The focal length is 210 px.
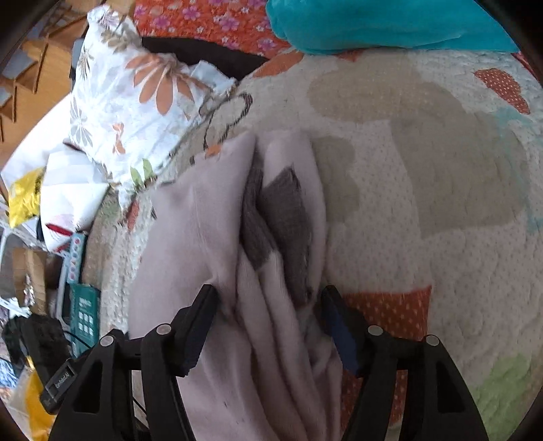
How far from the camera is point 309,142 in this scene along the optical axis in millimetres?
146

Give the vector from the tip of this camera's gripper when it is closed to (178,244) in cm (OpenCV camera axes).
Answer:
(-6.4, -2.8, 0.8)

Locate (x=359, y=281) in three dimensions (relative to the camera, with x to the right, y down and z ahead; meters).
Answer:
(0.052, 0.028, 0.108)

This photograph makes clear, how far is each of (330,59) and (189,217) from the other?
22.0 centimetres

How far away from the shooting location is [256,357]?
0.306ft

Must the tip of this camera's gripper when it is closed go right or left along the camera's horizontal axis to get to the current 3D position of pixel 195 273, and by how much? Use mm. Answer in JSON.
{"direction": "left", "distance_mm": 45}

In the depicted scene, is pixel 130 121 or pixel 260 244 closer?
pixel 260 244

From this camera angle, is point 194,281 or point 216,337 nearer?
point 216,337

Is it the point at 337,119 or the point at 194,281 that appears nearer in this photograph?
the point at 194,281

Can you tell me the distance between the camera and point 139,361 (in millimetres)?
60

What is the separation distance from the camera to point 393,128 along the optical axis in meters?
0.115

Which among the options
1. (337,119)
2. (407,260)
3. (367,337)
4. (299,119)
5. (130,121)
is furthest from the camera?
(130,121)

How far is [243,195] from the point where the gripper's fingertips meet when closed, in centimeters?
6.3

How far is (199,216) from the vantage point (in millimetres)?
134

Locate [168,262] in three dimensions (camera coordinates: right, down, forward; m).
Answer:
(-0.072, 0.022, 0.137)

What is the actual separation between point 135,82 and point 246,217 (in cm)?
35.2

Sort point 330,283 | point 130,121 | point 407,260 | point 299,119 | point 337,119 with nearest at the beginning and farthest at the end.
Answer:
point 407,260 < point 330,283 < point 337,119 < point 299,119 < point 130,121

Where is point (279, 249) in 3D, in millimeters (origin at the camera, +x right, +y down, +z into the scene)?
(6, 9, 111)

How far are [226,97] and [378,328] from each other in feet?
1.145

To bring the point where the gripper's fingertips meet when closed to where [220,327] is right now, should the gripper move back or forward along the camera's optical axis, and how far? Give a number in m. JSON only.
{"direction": "back", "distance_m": 0.028}

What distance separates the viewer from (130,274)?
367 mm

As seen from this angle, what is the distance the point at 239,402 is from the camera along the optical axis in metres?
0.079

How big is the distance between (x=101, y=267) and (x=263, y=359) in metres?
0.743

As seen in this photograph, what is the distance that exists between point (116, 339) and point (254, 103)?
266 millimetres

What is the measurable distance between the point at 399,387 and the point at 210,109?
1.312ft

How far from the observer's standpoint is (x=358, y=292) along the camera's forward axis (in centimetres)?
10.7

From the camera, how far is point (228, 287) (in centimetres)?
10.9
